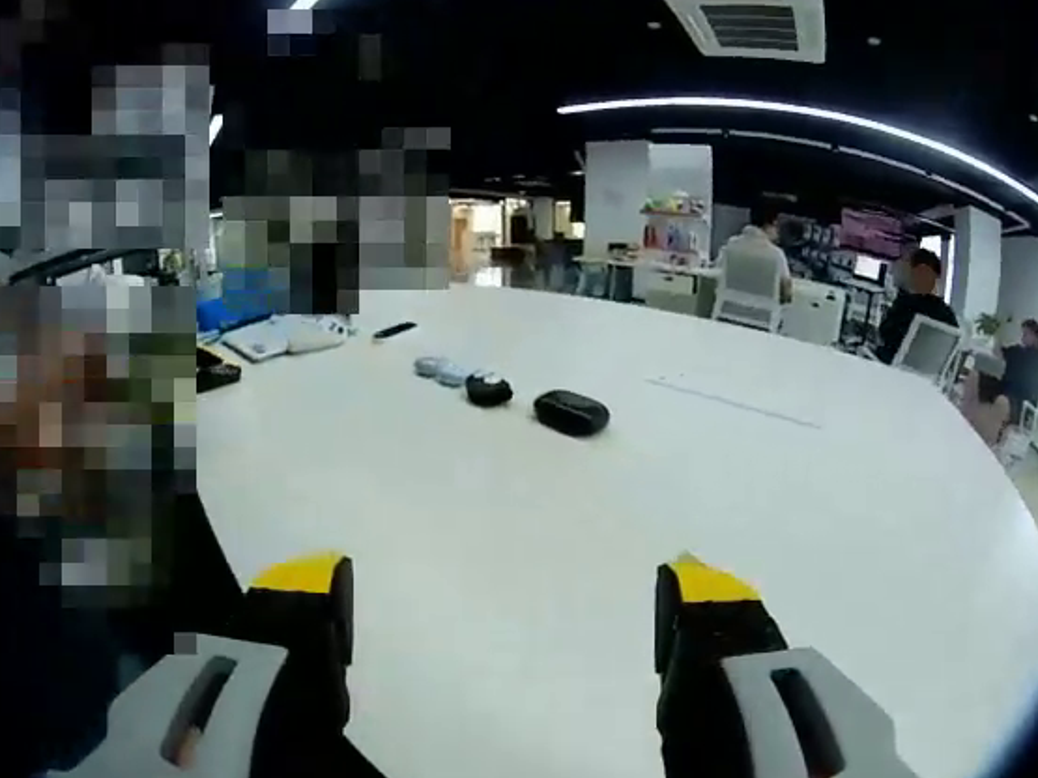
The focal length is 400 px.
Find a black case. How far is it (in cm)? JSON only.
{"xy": [573, 414], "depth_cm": 43.5}
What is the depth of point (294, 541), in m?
0.262
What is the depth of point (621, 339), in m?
0.816
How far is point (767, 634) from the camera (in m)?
0.060
